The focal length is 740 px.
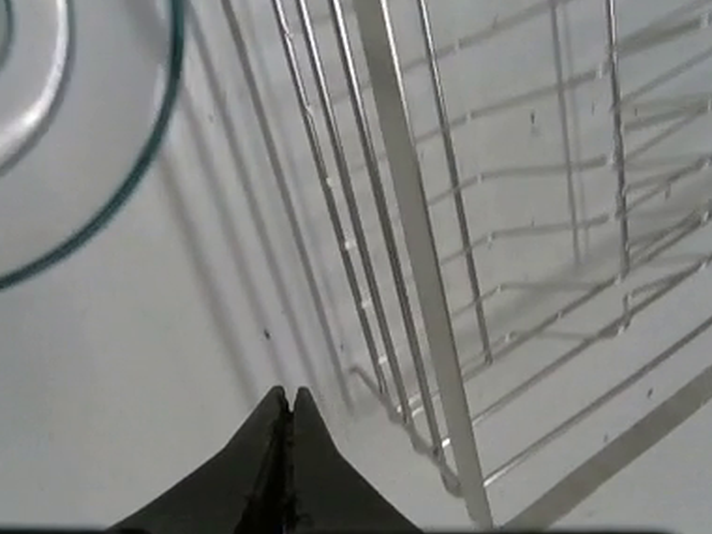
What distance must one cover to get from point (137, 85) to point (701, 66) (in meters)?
0.348

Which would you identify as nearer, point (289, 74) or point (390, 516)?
point (390, 516)

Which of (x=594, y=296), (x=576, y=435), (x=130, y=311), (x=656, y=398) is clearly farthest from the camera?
(x=656, y=398)

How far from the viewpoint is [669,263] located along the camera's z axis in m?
0.495

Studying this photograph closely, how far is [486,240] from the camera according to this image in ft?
1.287

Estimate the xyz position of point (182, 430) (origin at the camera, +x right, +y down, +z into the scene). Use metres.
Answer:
(-0.077, 0.073, 0.319)

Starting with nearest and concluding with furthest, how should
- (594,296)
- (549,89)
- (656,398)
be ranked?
(549,89) < (594,296) < (656,398)

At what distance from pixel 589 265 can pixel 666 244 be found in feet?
0.247

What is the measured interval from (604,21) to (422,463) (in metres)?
0.257

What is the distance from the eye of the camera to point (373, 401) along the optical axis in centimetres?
37.8

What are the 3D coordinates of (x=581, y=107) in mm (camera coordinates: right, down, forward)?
(121, -85, 407)

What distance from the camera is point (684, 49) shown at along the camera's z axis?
1.457 feet

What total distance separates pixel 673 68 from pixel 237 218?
0.287 metres

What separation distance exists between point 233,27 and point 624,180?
0.263 metres

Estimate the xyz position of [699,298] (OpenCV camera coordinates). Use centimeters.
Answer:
(24.3, 2.3, 52.8)

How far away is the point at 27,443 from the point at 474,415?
0.246 meters

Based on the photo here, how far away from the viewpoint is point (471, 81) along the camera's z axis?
359mm

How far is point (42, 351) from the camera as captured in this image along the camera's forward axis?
0.275 metres

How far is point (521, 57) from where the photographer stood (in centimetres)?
37.3

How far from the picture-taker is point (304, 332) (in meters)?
0.341

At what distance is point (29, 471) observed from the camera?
0.284 metres

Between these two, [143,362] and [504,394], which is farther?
[504,394]

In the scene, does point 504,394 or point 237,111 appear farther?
point 504,394
